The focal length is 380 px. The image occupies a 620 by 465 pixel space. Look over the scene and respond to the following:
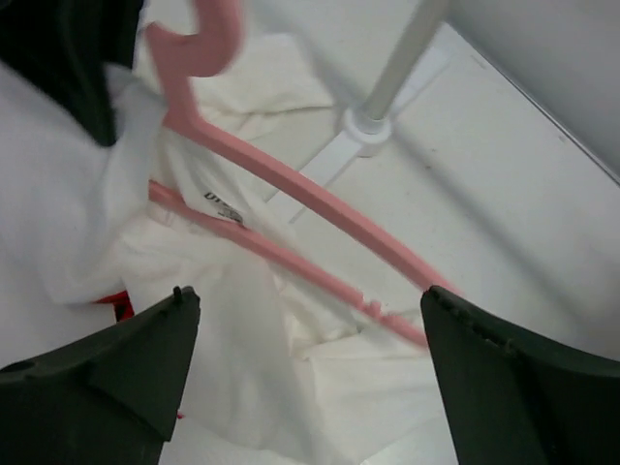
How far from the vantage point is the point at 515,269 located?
0.420m

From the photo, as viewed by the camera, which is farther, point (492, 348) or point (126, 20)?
point (126, 20)

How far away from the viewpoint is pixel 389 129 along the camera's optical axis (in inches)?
16.68

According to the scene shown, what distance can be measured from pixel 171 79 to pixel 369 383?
29.1 cm

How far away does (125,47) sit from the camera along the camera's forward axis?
0.653ft

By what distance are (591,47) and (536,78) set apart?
0.074m

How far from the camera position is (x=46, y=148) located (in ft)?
0.799

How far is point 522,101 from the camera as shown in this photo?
515 millimetres

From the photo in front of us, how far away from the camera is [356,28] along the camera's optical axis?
49.5 centimetres

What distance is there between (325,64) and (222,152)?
317 mm

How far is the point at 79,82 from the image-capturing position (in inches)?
7.61

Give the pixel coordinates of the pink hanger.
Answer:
[310, 199]

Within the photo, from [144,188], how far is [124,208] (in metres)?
0.021

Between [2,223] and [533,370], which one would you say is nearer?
[533,370]

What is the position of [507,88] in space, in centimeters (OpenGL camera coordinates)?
(26.3, 20.0, -51.6)

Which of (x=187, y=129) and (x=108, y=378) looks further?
(x=187, y=129)

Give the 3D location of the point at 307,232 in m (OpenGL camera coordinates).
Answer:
(-0.007, 0.002, -0.382)

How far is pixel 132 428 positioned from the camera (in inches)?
3.66
